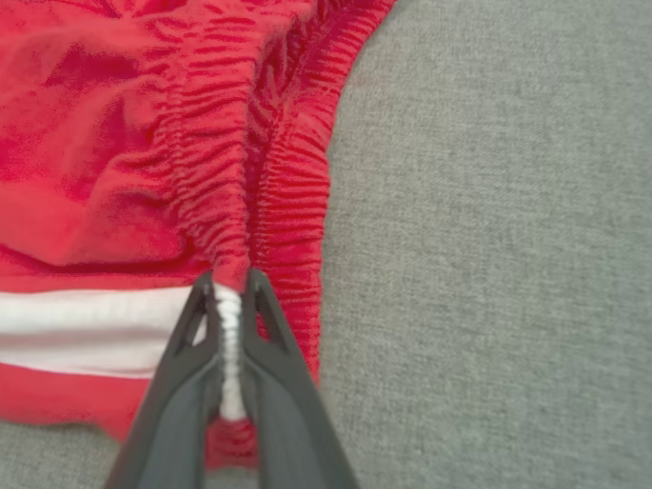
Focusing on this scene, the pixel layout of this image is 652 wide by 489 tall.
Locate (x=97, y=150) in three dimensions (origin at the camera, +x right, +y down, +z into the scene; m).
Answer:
(-0.061, -0.026, 0.117)

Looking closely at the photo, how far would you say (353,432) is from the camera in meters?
0.106

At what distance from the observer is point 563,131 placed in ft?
0.503

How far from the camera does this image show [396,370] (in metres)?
0.113

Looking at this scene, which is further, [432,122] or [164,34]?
[432,122]

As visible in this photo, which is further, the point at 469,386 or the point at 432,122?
the point at 432,122

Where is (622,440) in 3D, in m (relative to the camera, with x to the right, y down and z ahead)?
(0.060, 0.041, 0.111)

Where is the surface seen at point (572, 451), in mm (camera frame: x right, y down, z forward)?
(50, 43, 109)

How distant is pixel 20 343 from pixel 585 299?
13.8 centimetres

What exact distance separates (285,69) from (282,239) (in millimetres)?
56

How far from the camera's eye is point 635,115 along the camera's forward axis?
0.159 metres

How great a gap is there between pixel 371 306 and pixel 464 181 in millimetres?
47

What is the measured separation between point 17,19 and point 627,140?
20.8cm

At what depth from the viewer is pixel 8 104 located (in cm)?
12.6

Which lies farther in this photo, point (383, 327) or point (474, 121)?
point (474, 121)

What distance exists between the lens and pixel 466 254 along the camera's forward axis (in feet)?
0.424

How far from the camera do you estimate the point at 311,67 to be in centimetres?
15.2

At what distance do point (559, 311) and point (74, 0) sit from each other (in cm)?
18.6

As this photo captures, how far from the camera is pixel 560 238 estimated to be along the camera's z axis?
0.439 feet

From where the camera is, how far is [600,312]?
124mm

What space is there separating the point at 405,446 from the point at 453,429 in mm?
11
